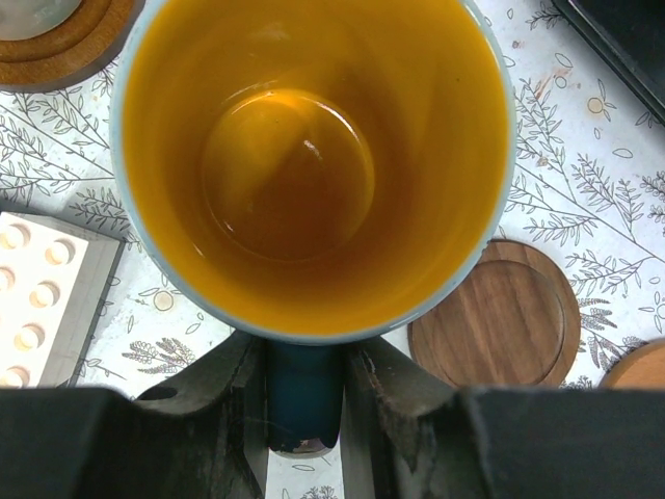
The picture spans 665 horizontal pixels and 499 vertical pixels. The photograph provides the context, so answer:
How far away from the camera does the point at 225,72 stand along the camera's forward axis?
119 mm

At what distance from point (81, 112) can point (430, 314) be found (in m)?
0.189

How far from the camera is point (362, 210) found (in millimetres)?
148

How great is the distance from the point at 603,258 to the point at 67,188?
270 mm

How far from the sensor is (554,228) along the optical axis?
0.782 feet

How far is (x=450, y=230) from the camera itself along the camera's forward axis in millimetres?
100

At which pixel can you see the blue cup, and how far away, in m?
[310, 156], 0.145 m

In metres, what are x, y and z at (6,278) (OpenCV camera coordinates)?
(-0.113, 0.010, 0.149)

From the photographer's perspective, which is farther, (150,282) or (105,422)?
(150,282)

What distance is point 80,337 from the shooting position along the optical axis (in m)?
0.183

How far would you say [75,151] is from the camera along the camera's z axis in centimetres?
19.8

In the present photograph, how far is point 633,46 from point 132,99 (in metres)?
0.263

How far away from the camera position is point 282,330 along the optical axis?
83 mm

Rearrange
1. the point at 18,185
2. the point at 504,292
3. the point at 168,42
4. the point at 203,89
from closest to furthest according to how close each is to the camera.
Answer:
the point at 168,42
the point at 203,89
the point at 18,185
the point at 504,292

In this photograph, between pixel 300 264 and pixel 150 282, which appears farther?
pixel 150 282

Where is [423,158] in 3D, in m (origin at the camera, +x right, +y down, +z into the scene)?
(0.023, -0.024, 0.118)

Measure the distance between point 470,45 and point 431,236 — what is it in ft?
0.133

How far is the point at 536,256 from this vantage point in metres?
0.229
